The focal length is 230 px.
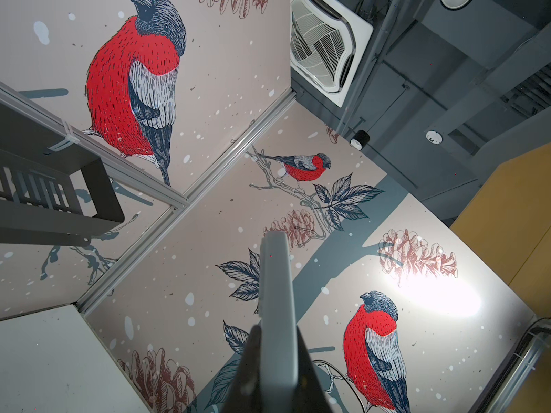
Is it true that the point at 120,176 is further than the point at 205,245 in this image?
No

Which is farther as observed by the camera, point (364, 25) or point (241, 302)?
point (364, 25)

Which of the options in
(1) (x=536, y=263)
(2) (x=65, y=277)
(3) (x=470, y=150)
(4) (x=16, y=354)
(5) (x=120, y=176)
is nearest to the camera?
(5) (x=120, y=176)

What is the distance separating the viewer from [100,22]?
0.310m

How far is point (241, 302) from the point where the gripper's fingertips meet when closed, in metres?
0.665

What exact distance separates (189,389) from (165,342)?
0.141 metres

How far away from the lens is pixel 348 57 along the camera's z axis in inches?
80.87

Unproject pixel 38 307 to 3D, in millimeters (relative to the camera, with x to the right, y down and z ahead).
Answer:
(-608, 242, 594)

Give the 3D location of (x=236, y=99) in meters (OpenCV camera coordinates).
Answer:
(-0.110, -0.282, 0.647)

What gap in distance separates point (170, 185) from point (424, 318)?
0.826 m

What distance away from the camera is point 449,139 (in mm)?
2060

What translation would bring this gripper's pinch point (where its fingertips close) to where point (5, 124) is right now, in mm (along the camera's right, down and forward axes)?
(-304, -136, 163)

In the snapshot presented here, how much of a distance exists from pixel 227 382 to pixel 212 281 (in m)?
0.269

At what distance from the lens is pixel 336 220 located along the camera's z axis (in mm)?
740

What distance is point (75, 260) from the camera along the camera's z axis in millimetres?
591

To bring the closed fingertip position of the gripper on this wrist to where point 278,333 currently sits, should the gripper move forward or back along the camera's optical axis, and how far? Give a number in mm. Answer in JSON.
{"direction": "back", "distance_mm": 19}

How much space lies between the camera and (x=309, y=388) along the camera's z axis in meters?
0.064

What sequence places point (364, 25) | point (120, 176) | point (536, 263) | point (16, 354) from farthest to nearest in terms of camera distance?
1. point (364, 25)
2. point (536, 263)
3. point (16, 354)
4. point (120, 176)

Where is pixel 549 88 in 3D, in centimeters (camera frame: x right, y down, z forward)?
(163.6, -66.1, 138.9)

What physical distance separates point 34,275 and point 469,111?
8.267 ft

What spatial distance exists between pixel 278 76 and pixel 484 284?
2.824 ft

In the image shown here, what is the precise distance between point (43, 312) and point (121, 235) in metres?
0.239

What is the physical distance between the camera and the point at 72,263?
23.26 inches

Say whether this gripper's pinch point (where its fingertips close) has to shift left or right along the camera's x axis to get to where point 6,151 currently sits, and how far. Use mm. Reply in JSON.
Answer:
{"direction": "left", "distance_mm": 333}

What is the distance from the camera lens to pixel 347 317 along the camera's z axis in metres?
0.693

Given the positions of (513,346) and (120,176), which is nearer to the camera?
(120,176)

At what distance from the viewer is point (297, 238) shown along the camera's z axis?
2.420 ft
